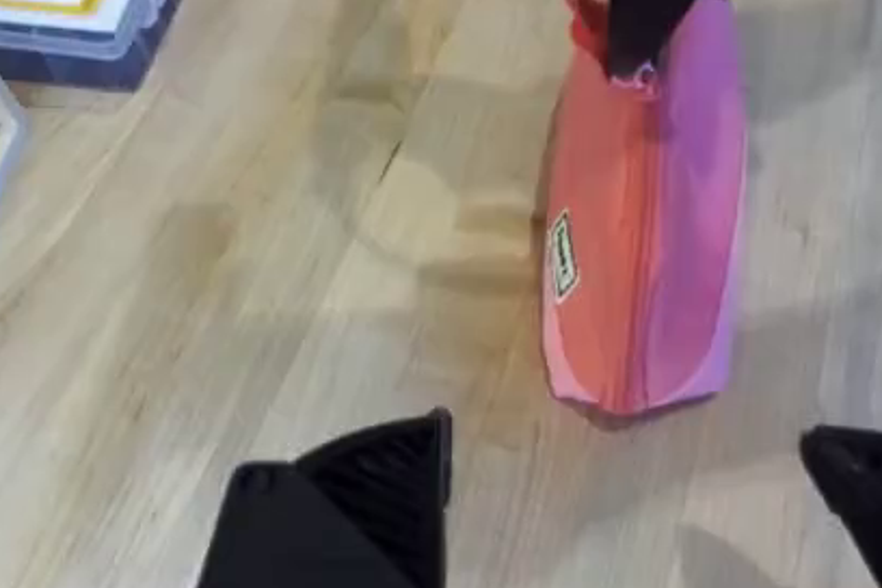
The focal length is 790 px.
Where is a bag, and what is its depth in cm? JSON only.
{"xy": [645, 193], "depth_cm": 28.6}
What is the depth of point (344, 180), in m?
0.405
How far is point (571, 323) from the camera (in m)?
0.328
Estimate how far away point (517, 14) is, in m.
0.457
